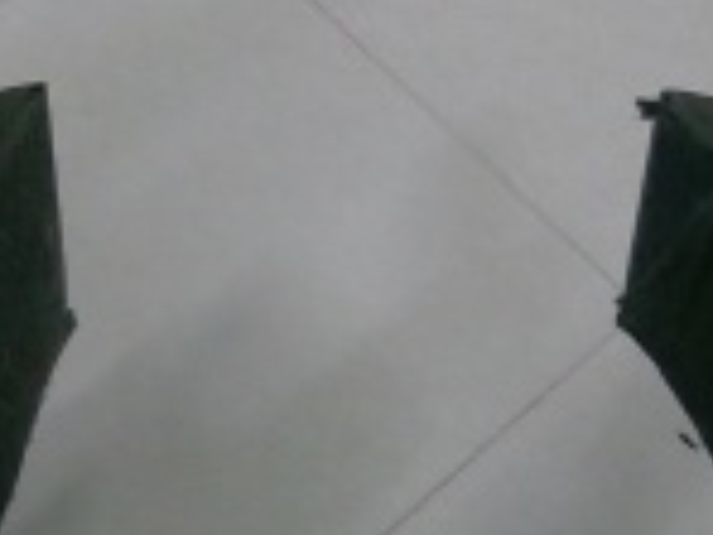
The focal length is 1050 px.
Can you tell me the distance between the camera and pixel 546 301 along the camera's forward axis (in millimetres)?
137

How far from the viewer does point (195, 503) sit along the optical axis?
0.12 m

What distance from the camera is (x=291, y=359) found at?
130mm

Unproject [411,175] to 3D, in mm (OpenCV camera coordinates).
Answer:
(7, -12, 144)

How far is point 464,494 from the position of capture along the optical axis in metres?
0.12

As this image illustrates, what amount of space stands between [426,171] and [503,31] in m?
0.03

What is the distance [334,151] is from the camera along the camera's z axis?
14.4 cm

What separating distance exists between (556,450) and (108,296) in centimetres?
5.8

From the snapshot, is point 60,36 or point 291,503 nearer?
point 291,503

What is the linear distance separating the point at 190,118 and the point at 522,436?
62 millimetres

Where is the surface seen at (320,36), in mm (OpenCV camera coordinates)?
(-6, -34, 153)

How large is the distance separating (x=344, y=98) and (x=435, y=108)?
1.3 centimetres

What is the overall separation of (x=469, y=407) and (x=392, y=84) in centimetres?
4.9

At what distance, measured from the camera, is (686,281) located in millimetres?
100

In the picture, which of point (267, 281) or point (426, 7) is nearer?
point (267, 281)

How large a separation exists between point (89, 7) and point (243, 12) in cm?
2.3

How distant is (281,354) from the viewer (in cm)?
13.0

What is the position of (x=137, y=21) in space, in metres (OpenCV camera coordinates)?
(-0.032, -0.036, 0.151)

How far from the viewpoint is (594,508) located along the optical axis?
0.12m

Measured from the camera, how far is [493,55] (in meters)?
0.15
